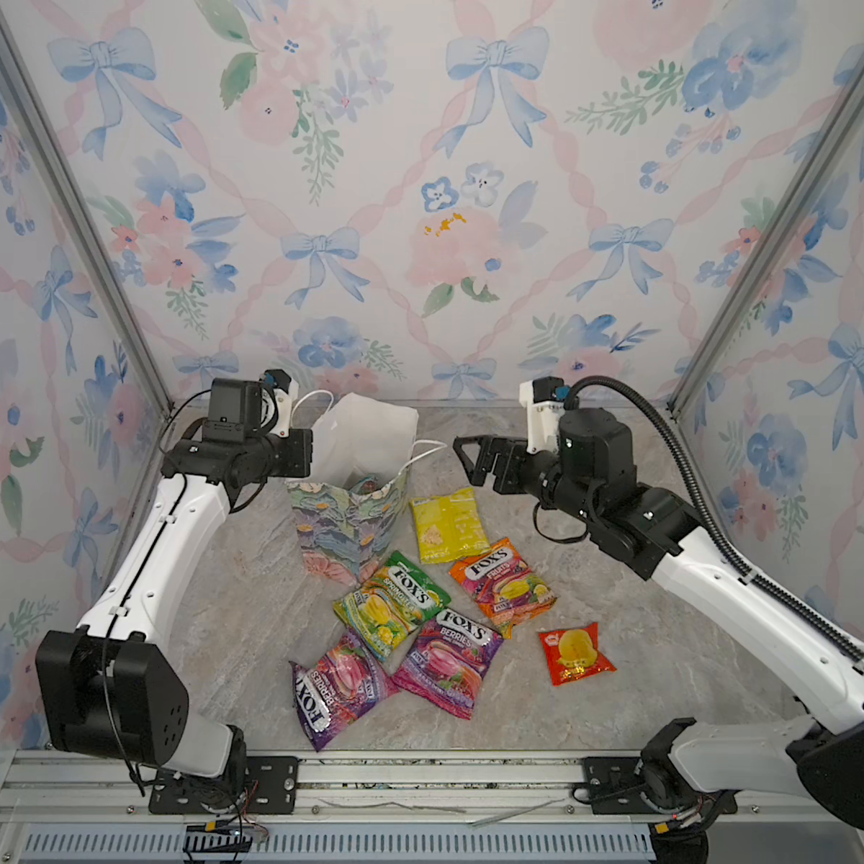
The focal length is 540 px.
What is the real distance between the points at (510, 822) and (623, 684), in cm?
27.2
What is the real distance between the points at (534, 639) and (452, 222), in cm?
73.2
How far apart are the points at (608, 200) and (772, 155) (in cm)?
24.6
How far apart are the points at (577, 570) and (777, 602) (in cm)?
52.1
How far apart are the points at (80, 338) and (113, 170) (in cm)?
28.0
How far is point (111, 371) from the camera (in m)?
1.058
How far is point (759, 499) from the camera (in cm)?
100.7
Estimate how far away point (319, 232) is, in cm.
95.9
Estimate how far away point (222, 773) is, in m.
0.642
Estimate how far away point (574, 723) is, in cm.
81.1
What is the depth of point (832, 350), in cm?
84.3
